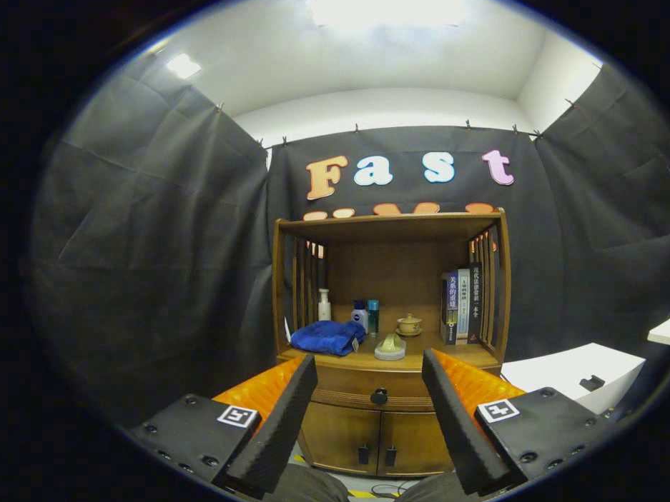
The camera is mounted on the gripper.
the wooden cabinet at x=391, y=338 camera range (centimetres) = 55.5
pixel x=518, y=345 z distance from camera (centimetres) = 96.7
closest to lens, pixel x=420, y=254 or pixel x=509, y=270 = pixel x=509, y=270
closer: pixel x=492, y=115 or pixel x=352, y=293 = pixel x=352, y=293
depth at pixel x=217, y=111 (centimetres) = 110.0
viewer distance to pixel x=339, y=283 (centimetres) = 94.0
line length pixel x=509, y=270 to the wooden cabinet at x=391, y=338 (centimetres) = 35.4
